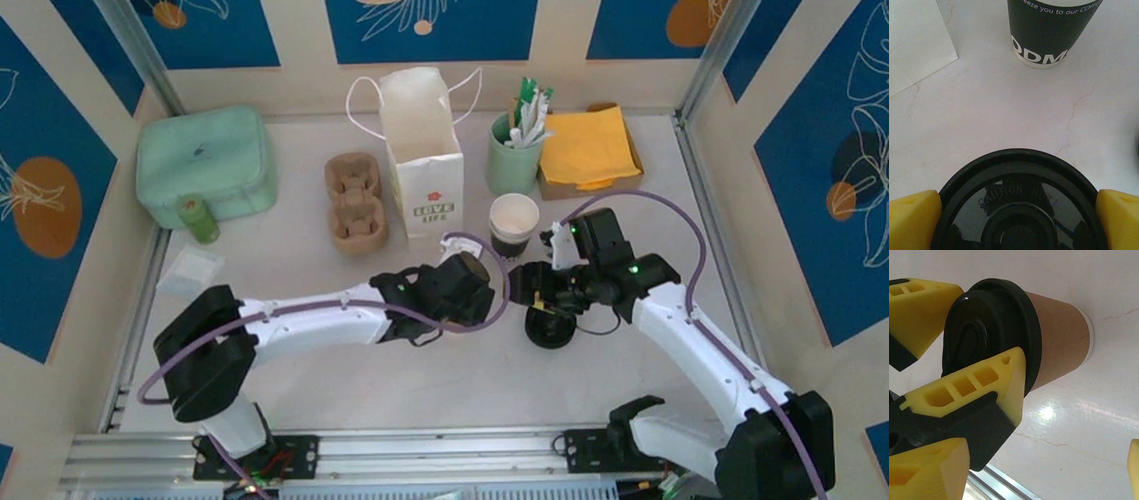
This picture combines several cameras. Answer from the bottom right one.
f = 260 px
**How far does the takeout coffee at (1059, 337) sit to either side of the jaws? A rough figure will do.**
right 8 millimeters

**Vertical misalignment, gripper frame, to the takeout coffee at (1059, 337): how much and which way? A rough figure will do.**
up 7 millimeters

